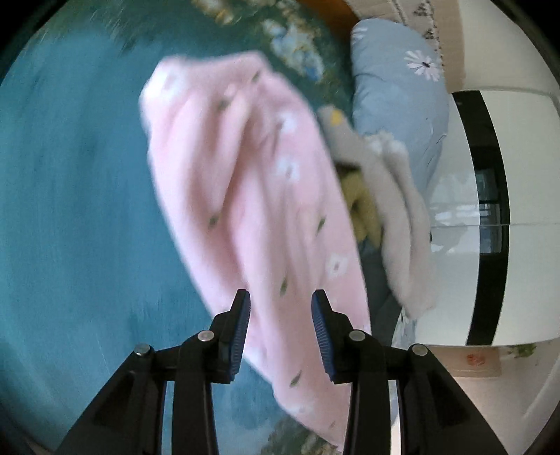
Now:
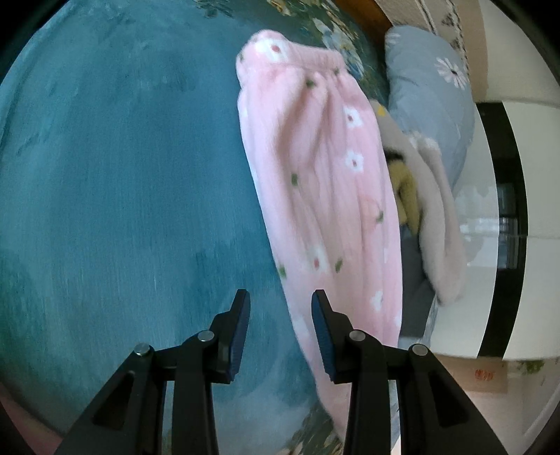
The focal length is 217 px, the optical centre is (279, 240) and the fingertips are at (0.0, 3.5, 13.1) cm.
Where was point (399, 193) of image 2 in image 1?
[356, 207]
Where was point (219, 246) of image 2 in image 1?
[149, 304]
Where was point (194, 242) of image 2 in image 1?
[125, 306]
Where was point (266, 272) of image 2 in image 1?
[199, 320]
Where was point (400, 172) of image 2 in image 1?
[356, 186]
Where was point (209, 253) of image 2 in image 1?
[140, 314]
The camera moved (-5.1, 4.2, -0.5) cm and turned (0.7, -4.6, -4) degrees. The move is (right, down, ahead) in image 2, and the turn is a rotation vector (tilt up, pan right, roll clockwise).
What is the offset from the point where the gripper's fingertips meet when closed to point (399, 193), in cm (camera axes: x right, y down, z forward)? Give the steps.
Match in image 1: (356, 207)
Lens distortion: too large to triangulate
Depth ≈ 29.2 cm
Right of the camera ≈ 18.7 cm
Down from the camera ≈ -7.2 cm
From the fingertips = (right, down, depth) - fingertips = (18.7, -7.2, 29.2) - (0.0, 3.5, 13.1) = (18.7, -10.7, 16.1) cm
Between the fingers? no
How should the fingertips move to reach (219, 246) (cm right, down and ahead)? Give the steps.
Match in image 1: (149, 304)
Lens distortion: too large to triangulate
Depth ≈ 15.2 cm
Right of the camera = (x - centre x) · depth / focal length = (219 - 279) · 15.2 / 217 = -4.2 cm
Down from the camera = (y - centre y) · depth / focal length = (246 - 240) · 15.2 / 217 = 0.4 cm
From the fingertips = (right, down, depth) - fingertips = (-4.2, 0.4, 15.2) - (0.0, 3.5, 13.1) = (-4.2, -3.1, 2.1) cm
Between the fingers? no
